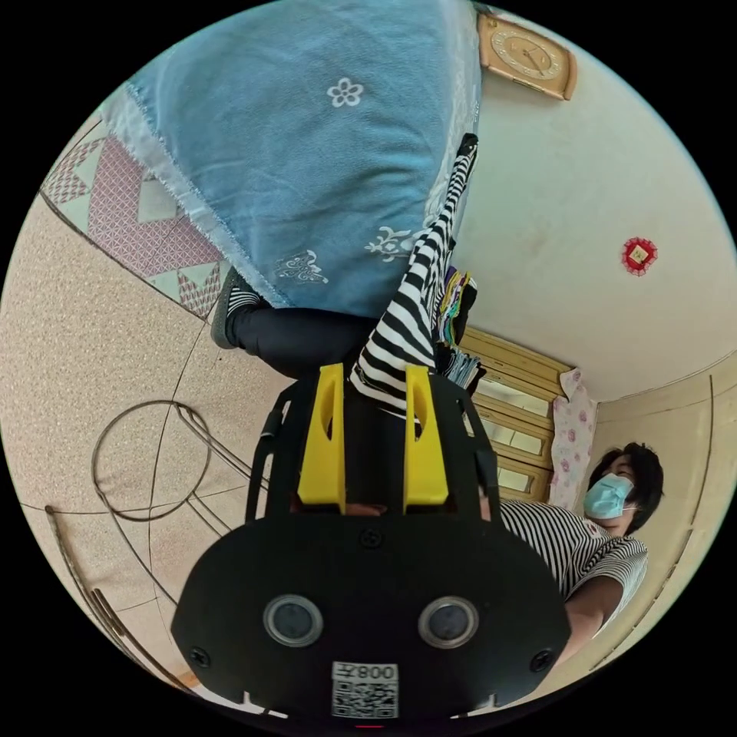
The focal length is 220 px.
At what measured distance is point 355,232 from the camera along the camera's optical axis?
221mm

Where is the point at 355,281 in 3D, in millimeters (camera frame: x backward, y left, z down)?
(-327, 26, -150)

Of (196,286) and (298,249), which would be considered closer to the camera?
(298,249)

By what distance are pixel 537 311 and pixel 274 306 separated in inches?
77.57

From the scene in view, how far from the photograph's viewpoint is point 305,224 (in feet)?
0.71

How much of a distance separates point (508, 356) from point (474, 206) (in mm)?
1542

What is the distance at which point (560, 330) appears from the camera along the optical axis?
1.52 m

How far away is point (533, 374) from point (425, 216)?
237.3cm

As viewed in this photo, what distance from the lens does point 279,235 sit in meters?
0.24

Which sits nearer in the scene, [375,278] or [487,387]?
[375,278]

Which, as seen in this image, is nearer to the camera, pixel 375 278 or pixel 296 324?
pixel 375 278

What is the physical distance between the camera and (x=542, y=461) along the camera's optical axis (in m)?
1.69

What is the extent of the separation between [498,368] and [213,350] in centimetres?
227.1

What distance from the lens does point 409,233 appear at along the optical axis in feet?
0.70

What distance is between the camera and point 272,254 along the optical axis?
0.29 metres

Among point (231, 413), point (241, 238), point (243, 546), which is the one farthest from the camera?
point (231, 413)

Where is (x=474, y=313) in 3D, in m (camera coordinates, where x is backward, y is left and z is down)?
(-1.927, -1.004, -0.599)

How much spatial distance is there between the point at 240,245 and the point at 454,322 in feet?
4.24

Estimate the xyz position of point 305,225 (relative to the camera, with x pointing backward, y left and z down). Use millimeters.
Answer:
(-220, 80, -183)

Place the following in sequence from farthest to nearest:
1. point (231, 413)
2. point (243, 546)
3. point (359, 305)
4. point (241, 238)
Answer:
1. point (231, 413)
2. point (359, 305)
3. point (241, 238)
4. point (243, 546)

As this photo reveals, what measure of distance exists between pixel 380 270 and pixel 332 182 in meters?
0.15

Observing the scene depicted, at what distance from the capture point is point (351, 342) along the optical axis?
1.202ft

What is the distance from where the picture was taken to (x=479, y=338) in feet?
6.81
